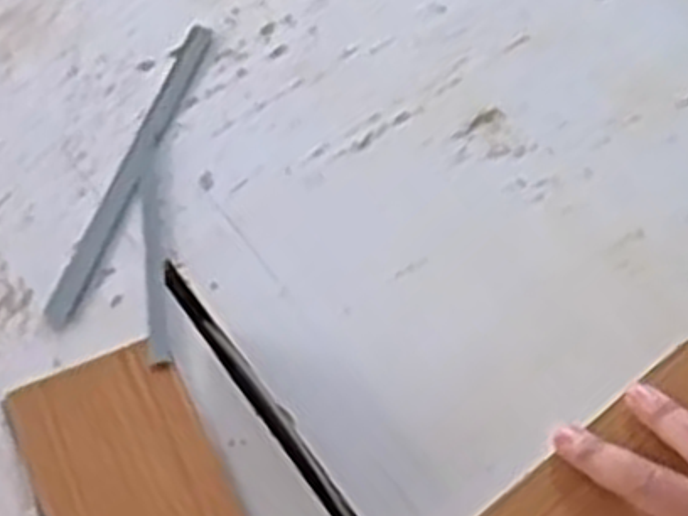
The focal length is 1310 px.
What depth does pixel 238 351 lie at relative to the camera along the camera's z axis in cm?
66.7

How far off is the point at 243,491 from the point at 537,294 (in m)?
0.18

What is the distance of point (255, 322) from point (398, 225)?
0.09 m

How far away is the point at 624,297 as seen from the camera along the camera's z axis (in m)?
0.66

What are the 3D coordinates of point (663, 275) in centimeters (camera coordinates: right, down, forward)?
(16.4, 0.9, 66.7)

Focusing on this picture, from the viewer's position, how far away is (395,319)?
2.184ft

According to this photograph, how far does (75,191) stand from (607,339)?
0.963 ft

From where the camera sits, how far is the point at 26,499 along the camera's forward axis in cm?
63.1

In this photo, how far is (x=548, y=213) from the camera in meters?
0.69

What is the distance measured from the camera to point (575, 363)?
649mm

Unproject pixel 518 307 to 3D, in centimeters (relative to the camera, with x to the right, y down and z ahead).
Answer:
(8.9, 2.5, 66.7)

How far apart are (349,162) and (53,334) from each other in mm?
181

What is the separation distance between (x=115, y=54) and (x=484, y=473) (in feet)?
1.05

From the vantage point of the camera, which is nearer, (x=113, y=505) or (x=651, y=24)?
(x=113, y=505)

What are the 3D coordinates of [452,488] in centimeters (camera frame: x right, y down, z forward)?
(5.2, 11.0, 62.0)

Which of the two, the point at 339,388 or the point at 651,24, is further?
the point at 651,24

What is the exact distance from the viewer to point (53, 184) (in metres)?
0.71

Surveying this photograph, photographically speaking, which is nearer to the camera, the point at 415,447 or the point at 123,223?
the point at 415,447

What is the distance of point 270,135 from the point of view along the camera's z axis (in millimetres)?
720

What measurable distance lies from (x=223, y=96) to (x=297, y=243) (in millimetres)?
105

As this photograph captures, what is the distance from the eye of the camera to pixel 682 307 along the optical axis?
0.65 m
